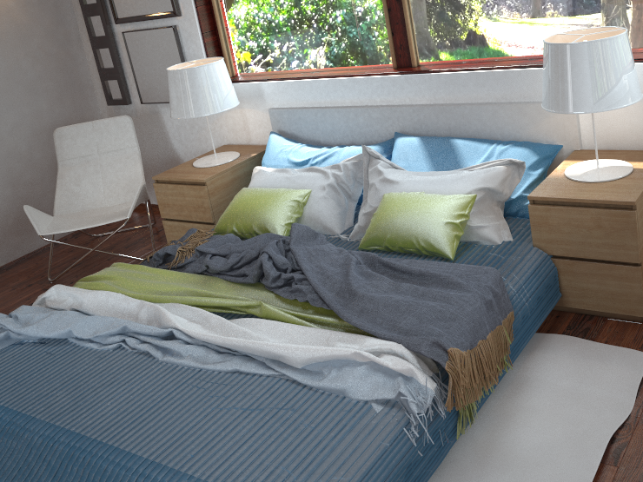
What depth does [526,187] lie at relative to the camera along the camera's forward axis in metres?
3.36

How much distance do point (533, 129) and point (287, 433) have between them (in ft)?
6.48

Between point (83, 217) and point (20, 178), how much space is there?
656mm

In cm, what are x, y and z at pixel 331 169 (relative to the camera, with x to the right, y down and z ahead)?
(5, -36, 382)

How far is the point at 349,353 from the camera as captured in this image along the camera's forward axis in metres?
2.40

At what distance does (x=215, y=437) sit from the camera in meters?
2.35

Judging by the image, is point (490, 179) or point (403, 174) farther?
point (403, 174)

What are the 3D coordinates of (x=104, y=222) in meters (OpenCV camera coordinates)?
(-1.23, -0.11, 4.44)

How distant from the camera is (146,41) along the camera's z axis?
4.88 m

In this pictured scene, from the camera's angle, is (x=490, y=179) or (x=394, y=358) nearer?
(x=394, y=358)

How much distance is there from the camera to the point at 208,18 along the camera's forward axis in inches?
183

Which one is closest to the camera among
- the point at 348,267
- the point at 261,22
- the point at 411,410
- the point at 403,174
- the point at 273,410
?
the point at 411,410

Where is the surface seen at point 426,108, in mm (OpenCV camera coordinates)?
(538, -680, 3835)

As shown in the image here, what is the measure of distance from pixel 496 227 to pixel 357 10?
155 cm

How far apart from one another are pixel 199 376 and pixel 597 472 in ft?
4.26

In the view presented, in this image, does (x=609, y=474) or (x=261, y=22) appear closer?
(x=609, y=474)

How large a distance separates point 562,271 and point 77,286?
81.1 inches

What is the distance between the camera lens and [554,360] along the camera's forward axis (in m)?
2.83

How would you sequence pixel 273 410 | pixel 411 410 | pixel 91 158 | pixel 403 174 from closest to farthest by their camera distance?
pixel 411 410 → pixel 273 410 → pixel 403 174 → pixel 91 158

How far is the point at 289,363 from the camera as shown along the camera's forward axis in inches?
99.6

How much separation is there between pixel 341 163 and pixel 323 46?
2.92ft

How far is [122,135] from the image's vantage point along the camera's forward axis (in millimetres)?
4893

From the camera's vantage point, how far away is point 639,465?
2.31 meters
